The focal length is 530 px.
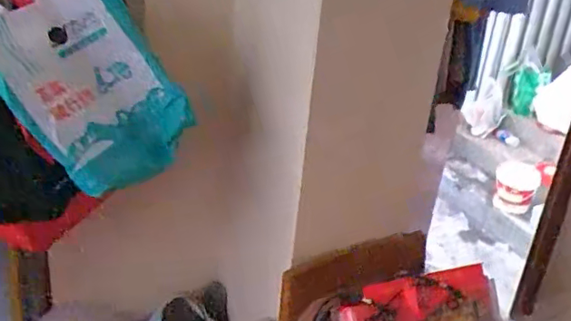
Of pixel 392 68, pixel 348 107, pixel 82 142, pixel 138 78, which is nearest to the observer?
pixel 82 142

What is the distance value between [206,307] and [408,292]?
64.0 cm

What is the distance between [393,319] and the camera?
1.236 m

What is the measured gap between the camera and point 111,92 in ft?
3.580

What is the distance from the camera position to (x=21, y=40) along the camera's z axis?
928 millimetres

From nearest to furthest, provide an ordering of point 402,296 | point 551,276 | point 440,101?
point 402,296 < point 440,101 < point 551,276

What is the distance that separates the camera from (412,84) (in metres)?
1.473

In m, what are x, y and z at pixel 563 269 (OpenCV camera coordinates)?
(1.207, 0.476, 2.235)

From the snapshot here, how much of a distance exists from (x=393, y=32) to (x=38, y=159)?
796 mm

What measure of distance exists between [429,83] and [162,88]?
2.438 feet

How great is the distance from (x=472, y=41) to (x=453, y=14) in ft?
1.623

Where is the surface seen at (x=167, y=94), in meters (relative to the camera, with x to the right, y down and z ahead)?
(-0.239, -0.136, 1.120)

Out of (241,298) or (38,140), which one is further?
(241,298)

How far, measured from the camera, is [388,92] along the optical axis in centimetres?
149.8

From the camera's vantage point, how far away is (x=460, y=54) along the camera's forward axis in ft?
5.544

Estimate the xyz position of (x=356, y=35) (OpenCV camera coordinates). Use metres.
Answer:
(0.170, -0.299, 1.260)

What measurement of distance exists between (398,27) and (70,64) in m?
0.708

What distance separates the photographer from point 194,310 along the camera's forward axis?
5.275 feet

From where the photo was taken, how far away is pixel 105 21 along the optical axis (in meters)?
1.051

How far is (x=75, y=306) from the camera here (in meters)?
1.541

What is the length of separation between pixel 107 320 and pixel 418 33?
1.143 metres

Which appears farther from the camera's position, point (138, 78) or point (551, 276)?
point (551, 276)

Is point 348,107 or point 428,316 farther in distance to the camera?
point 348,107
